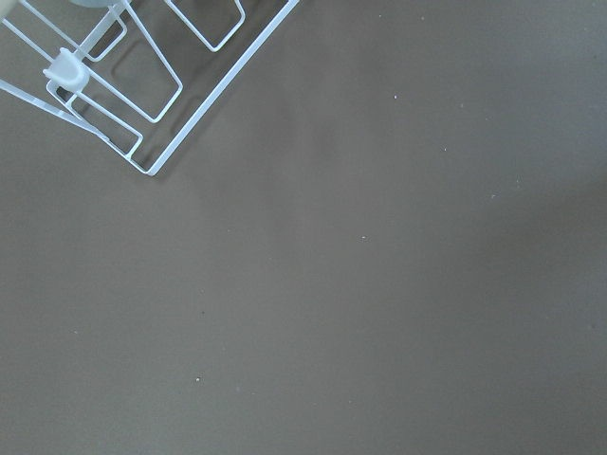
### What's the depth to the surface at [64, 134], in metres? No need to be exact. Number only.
0.42

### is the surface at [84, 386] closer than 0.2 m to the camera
No

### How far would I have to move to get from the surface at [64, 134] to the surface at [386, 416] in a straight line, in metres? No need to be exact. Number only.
0.40

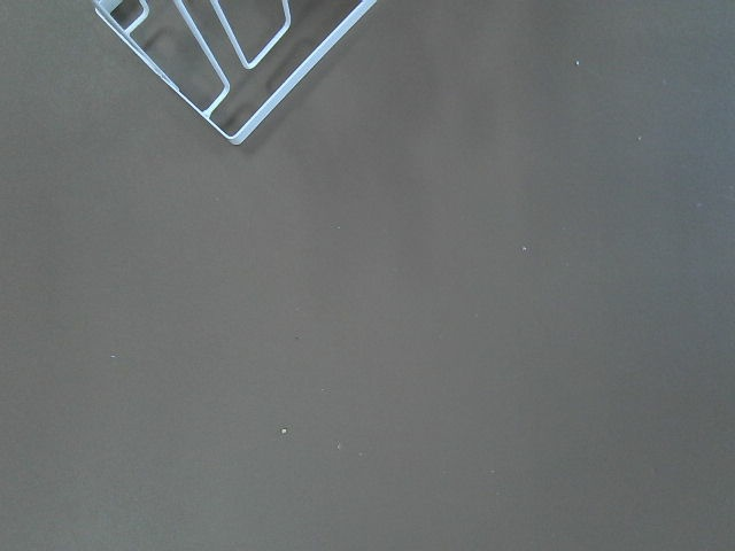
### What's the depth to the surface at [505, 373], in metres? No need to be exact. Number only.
0.36

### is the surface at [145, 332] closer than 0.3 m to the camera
No

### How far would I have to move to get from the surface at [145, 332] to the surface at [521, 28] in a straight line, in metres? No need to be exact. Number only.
0.33

